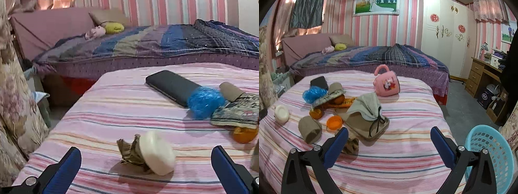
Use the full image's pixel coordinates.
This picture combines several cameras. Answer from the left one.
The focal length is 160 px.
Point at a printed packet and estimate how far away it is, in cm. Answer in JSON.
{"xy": [239, 109], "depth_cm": 24.1}
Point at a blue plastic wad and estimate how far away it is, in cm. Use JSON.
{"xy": [204, 100], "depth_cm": 25.7}
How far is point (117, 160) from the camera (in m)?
0.215
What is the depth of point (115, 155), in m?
0.223
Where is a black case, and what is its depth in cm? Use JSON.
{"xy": [171, 86], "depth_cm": 36.7}
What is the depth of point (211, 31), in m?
1.293
